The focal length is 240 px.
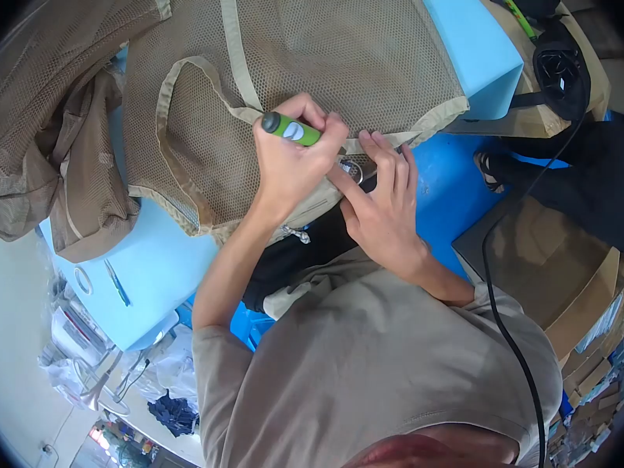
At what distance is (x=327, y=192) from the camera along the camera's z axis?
28.7 centimetres

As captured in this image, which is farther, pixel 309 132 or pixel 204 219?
pixel 204 219

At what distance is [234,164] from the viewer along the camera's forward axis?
0.291 meters

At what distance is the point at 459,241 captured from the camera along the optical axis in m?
1.013

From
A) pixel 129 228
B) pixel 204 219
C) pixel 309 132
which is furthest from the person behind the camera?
pixel 129 228

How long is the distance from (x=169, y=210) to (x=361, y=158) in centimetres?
27.8

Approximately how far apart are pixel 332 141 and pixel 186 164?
0.209 metres

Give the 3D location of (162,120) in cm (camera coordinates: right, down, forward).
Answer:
(-20.6, -15.8, 25.5)

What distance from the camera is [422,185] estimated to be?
97.9 centimetres

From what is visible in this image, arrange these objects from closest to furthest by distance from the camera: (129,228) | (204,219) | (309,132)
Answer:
(309,132), (204,219), (129,228)

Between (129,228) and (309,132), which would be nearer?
(309,132)

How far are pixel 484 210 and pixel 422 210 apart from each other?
1.194ft

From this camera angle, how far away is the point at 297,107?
0.649ft

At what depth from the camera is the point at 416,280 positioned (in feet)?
0.979

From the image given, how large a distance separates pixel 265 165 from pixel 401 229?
175 mm

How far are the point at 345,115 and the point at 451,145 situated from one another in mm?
954

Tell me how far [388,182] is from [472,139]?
3.352 feet

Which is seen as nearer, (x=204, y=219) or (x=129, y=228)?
(x=204, y=219)

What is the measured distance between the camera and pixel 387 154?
235 millimetres

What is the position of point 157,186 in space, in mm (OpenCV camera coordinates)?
(-227, -71, 293)

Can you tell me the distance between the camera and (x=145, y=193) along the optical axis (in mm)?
293

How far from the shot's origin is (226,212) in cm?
31.3

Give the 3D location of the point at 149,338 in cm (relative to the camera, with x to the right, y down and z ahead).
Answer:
(-63.5, 40.8, 71.3)
